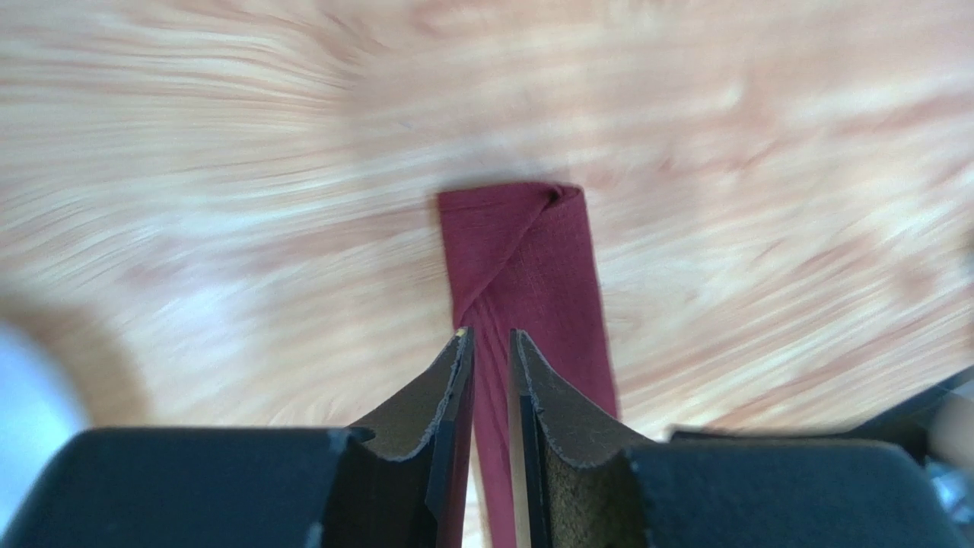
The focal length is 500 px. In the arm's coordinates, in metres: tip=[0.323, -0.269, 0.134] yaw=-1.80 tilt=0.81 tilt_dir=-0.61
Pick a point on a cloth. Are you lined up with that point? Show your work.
Cloth: at (515, 225)
Where the gripper would land if it went straight down: (409, 284)
Gap right in the image ≈ 0.059 m
Gap up in the image ≈ 0.031 m
Image right, in the arm's axes = (cos(yaw), sin(yaw)) = (cos(-1.80), sin(-1.80)) = (-0.227, -0.974)
Image up, in the arm's axes = (-sin(yaw), cos(yaw)) = (0.974, -0.227)
Move = gap right × image right + gap up × image up = 0.059 × (-0.227, -0.974) + 0.031 × (0.974, -0.227) = (0.017, -0.065) m
Target = tip + move = (0.323, -0.269) + (0.017, -0.065) = (0.340, -0.334) m
Length of the move = √(0.017² + (-0.065)²) = 0.067 m
Lined up (within 0.02 m)? 0.067 ≥ 0.02, so no
